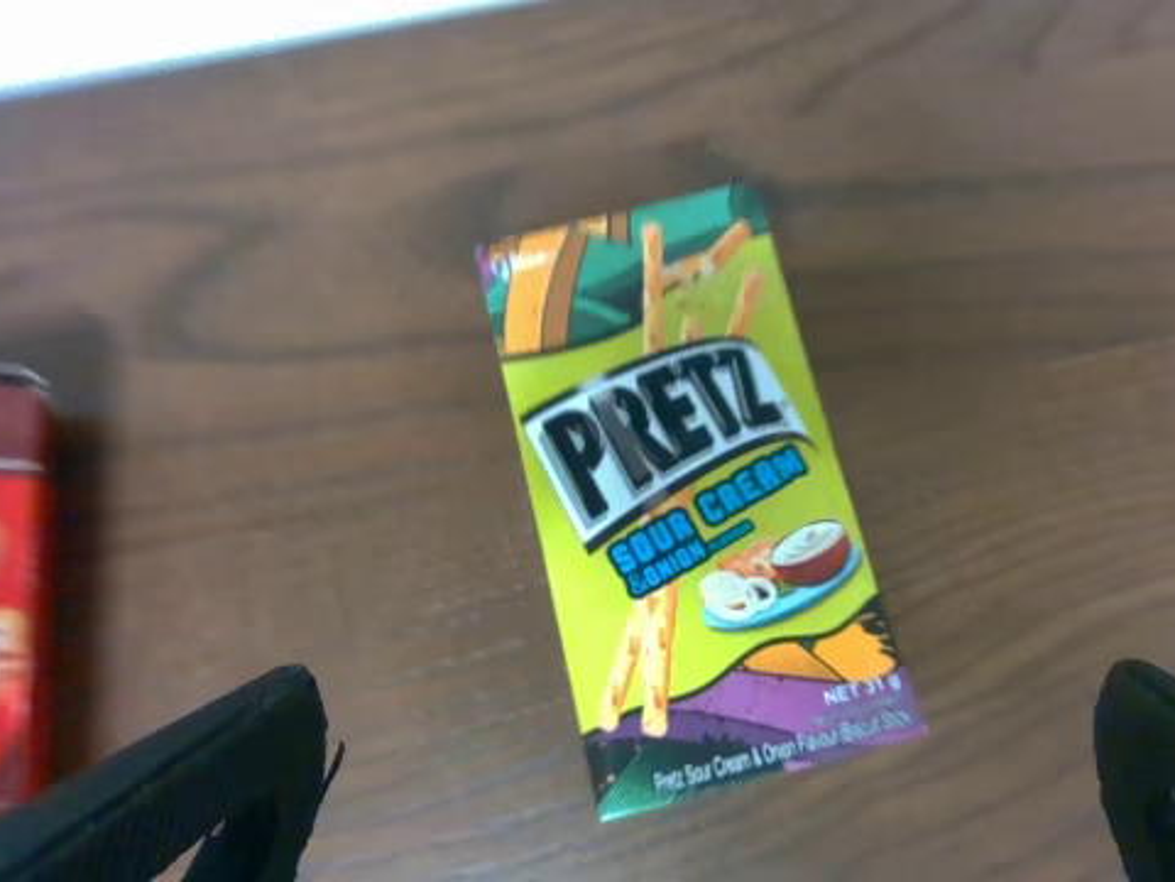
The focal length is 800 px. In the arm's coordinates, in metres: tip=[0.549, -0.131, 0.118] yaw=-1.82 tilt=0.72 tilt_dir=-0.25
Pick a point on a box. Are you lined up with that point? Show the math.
Box: at (740, 677)
Going straight down, the gripper lands at: (697, 701)
Error right in the image: about 0.010 m
Error up in the image: about 0.006 m
Image right, in the arm's axes = (cos(yaw), sin(yaw)) = (cos(-1.82), sin(-1.82)) = (-0.247, -0.969)
Image up, in the arm's axes = (-sin(yaw), cos(yaw)) = (0.969, -0.247)
Move = error right * image right + error up * image up = 0.010 * (-0.247, -0.969) + 0.006 * (0.969, -0.247) = (0.003, -0.011) m
New position = tip + move = (0.549, -0.131) + (0.003, -0.011) = (0.552, -0.142) m
Length of the move = sqrt(0.003^2 + (-0.011)^2) = 0.011 m
Lined up (within 0.02 m)? 0.011 < 0.02, so yes
